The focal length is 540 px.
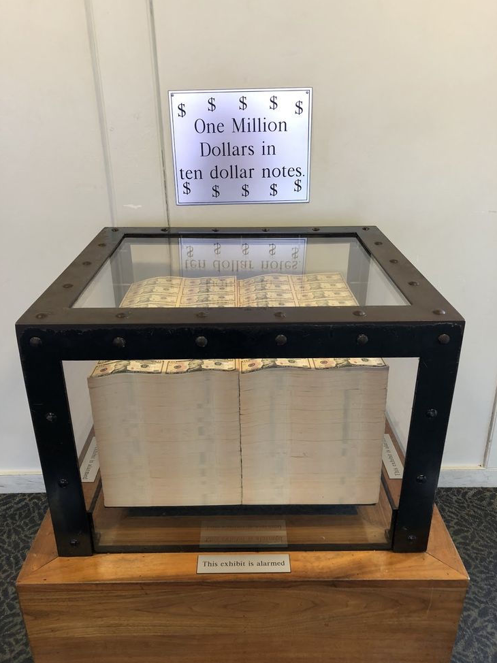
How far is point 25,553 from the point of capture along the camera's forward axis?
4.25 feet

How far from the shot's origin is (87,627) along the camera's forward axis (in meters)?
0.75

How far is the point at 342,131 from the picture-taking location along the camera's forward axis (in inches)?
42.4

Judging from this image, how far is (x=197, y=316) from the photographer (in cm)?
63

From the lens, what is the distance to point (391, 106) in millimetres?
1058

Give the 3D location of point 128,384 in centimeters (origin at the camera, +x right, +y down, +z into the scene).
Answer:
(-16, 7, 70)

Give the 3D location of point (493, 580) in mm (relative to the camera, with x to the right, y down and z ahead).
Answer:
(555, 565, 1227)

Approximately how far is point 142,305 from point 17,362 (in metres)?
0.73

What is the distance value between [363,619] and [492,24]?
41.1 inches

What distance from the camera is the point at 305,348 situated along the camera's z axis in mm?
624

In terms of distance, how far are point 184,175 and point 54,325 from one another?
589 mm

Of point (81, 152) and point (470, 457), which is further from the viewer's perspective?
point (470, 457)

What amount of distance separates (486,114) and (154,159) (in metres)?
0.67

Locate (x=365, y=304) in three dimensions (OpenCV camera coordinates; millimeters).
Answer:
(147, -34, 682)

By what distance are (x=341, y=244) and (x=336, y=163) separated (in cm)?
20

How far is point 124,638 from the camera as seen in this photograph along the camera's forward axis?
0.76 metres

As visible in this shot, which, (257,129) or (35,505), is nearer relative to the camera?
(257,129)

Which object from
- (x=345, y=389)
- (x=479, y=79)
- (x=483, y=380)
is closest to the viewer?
(x=345, y=389)

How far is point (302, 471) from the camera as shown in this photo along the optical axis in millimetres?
766

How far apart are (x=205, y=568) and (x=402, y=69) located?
94cm

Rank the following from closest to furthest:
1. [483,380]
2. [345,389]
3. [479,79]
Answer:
[345,389], [479,79], [483,380]

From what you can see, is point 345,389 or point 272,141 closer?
point 345,389

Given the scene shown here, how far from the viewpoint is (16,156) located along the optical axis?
1099mm
